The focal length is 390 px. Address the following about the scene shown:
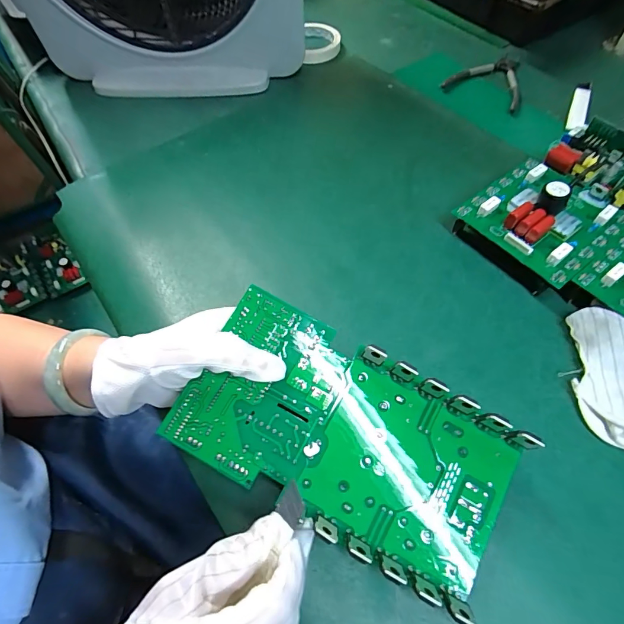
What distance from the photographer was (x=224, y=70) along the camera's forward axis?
56.2 cm

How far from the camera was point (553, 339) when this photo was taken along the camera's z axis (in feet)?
1.174

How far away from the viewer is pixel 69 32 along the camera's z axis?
20.64 inches

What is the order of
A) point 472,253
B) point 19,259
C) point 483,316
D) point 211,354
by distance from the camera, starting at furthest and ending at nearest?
point 19,259, point 472,253, point 483,316, point 211,354

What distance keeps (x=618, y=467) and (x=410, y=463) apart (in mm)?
172

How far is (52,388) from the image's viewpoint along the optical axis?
297 mm

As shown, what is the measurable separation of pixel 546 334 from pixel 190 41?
57.3cm

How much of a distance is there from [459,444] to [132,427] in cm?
32.8

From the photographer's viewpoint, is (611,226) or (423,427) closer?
(423,427)

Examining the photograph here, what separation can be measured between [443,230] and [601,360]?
0.192 metres

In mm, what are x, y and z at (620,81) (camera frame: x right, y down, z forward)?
(453, -337, 571)

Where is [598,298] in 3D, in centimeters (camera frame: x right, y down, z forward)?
(25.9, -1.2, 35.2)

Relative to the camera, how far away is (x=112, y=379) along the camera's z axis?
0.270 metres

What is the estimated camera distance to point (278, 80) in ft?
1.923

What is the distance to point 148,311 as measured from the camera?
0.382 meters

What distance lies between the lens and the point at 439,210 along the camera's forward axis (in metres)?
0.441

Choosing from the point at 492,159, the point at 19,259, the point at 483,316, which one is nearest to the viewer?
the point at 483,316

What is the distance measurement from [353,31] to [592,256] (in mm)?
576

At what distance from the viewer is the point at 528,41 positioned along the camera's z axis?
64.9 cm

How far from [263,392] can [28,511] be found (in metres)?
0.170

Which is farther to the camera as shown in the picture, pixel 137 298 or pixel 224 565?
pixel 137 298

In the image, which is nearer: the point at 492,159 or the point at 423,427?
the point at 423,427

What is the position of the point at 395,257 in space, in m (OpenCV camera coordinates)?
(0.089, -0.059, 0.416)
